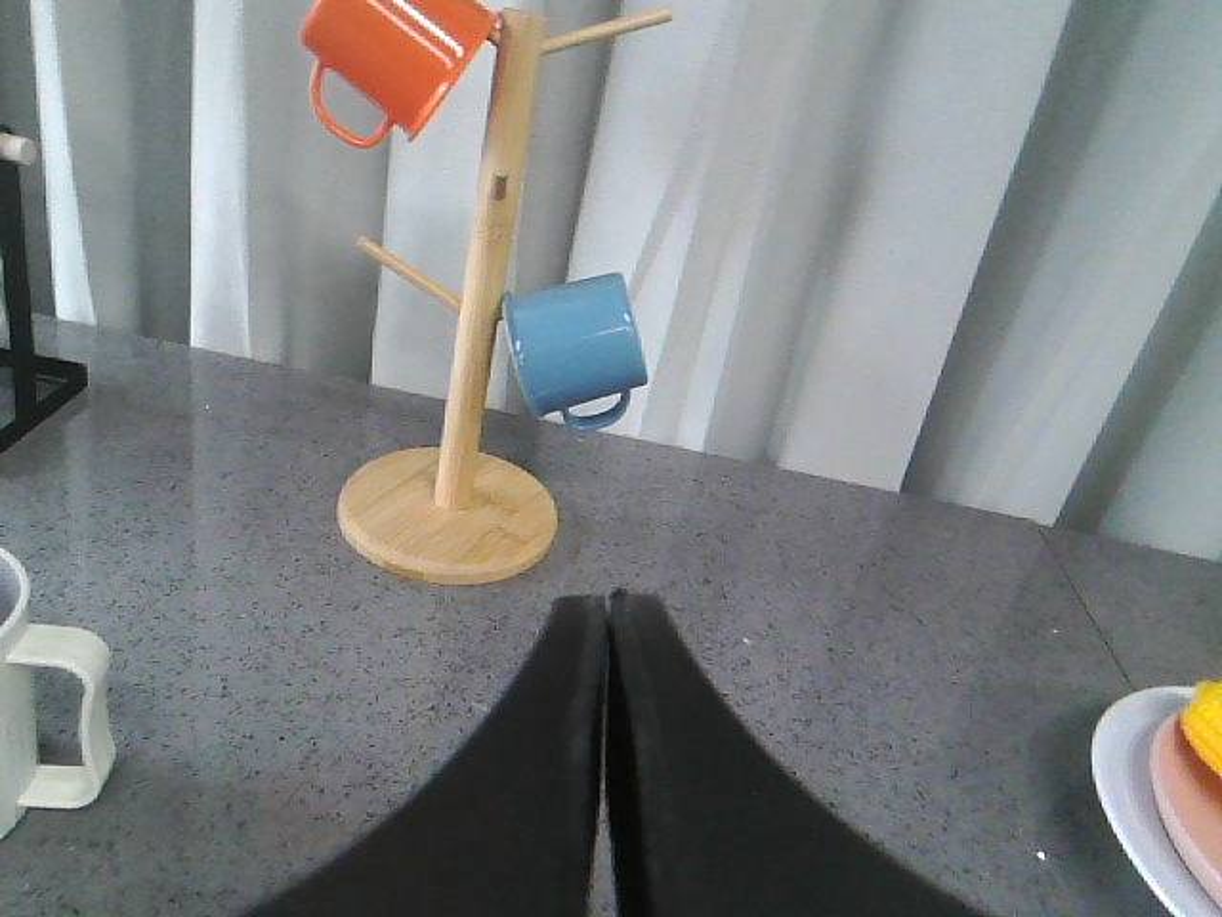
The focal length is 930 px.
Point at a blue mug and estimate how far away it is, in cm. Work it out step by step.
Position in the image: (575, 342)
Endpoints: (515, 369), (639, 344)
Size in the image = √((639 − 515)² + (369 − 344)²) = 126 px
Real size ≈ 6.8 cm
Distance from the camera = focal length × real size / size in the image = 930 × 6.8 / 126 = 50.2 cm
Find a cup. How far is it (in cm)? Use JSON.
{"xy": [31, 784], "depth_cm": 35.2}
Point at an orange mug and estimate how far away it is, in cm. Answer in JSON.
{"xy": [401, 48], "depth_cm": 42.9}
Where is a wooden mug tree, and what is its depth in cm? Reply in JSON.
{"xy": [440, 514], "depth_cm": 55.5}
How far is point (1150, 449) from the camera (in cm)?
70.8
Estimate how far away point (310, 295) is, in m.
0.712
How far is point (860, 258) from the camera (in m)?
0.631
